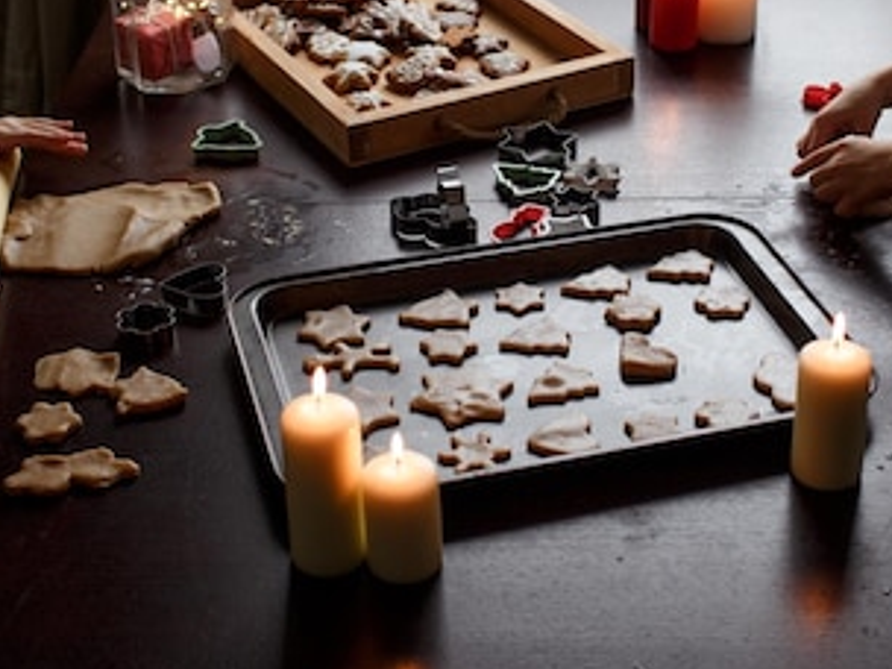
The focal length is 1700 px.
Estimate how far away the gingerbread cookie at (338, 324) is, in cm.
141.4
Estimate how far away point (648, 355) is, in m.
1.343
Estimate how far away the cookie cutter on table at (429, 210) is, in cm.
152.8
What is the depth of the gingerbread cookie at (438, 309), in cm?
142.7
